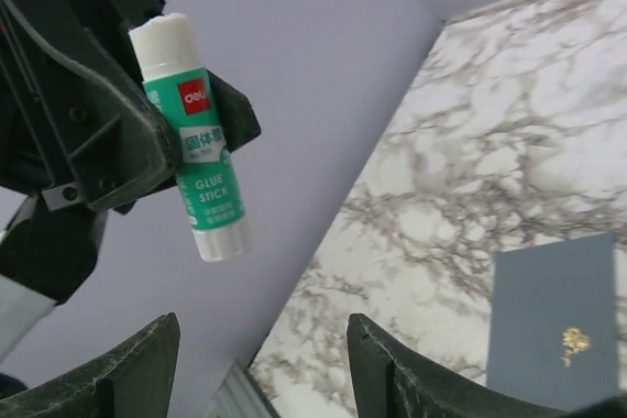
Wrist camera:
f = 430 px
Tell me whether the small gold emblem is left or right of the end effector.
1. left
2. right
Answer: 2.
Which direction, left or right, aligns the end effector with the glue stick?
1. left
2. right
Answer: 1.
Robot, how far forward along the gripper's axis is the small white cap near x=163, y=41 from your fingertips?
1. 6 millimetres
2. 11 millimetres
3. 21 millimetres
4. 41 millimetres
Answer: 4.
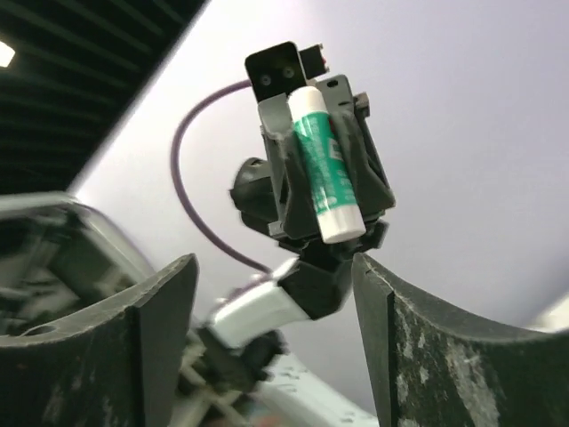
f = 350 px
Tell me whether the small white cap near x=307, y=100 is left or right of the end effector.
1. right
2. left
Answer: 1.
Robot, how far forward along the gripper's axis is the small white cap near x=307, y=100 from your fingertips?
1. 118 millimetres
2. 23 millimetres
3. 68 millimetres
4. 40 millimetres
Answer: 3.
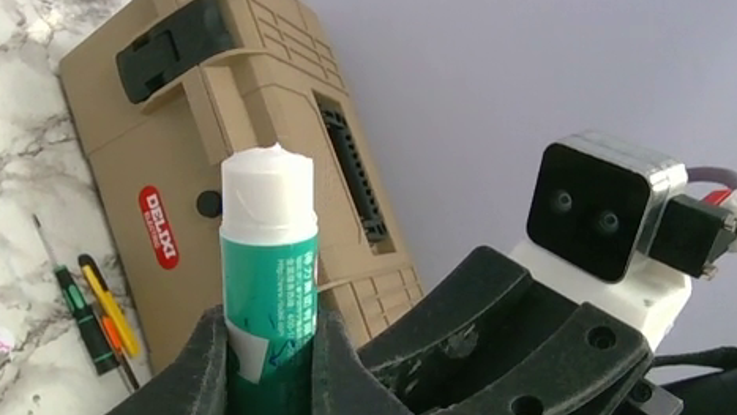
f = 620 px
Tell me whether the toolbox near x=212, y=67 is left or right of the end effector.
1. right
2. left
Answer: 2.
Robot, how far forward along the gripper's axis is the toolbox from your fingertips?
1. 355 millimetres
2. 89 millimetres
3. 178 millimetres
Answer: 1.
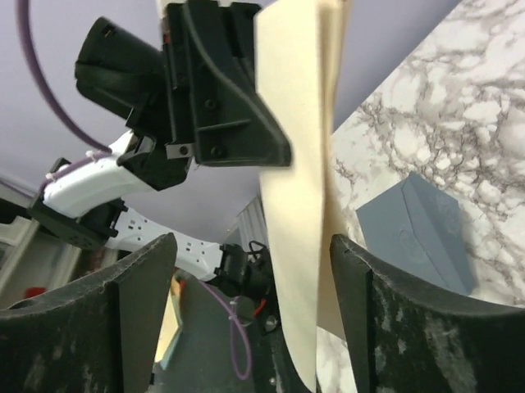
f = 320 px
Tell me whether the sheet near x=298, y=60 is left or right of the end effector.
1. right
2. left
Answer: 1.
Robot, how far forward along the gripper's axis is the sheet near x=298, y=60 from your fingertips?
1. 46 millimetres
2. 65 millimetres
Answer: 1.
